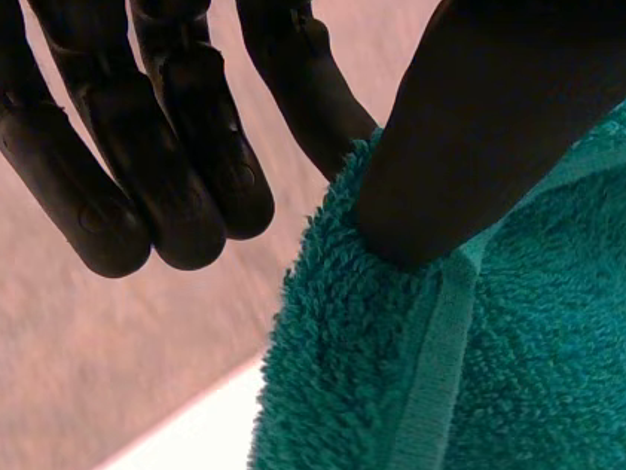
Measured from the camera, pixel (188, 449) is five hundred sixty-eight millimetres away.
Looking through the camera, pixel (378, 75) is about seven hundred seventy-four millimetres away.
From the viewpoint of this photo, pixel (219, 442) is five hundred fifty-six millimetres away.
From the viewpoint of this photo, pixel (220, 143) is one hundred thirty-five millimetres away.
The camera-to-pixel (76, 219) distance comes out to one hundred sixteen millimetres.
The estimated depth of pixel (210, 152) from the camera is one hundred thirty-four millimetres.
